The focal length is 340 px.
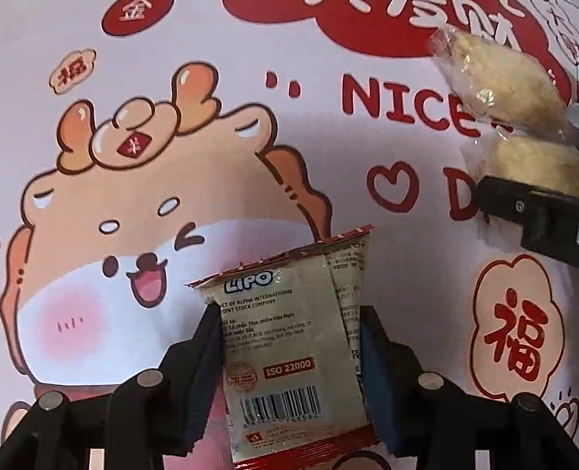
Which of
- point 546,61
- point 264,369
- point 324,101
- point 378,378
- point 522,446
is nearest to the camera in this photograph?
point 522,446

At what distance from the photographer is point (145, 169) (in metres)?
0.16

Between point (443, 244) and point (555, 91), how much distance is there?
0.16 metres

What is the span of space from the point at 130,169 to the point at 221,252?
0.07 meters

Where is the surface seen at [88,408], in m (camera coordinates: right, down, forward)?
(-0.048, 0.042, 0.065)

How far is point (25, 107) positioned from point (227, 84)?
141mm

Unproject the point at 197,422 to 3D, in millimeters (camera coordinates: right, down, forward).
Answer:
(-22, 45, 71)

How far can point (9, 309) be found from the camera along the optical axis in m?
0.13

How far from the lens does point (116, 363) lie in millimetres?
136

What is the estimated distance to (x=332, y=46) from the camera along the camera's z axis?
0.645 ft

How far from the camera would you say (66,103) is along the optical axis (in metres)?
0.17

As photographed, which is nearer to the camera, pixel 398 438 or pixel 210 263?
pixel 398 438

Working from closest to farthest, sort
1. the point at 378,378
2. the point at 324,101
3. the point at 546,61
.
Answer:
the point at 378,378
the point at 324,101
the point at 546,61

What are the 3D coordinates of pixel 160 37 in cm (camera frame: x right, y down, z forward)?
(-8.5, -13.0, 18.8)

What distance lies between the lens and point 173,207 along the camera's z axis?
0.16 metres

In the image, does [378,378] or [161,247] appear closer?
[378,378]

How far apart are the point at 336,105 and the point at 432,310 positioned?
0.12 meters

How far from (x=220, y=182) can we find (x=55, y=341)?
0.12 meters

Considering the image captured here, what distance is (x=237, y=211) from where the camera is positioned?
16.1cm

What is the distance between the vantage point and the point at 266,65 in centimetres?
18.7

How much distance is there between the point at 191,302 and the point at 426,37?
23.8cm

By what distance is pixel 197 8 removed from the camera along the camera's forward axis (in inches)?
7.83

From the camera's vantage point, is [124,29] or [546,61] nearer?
[124,29]
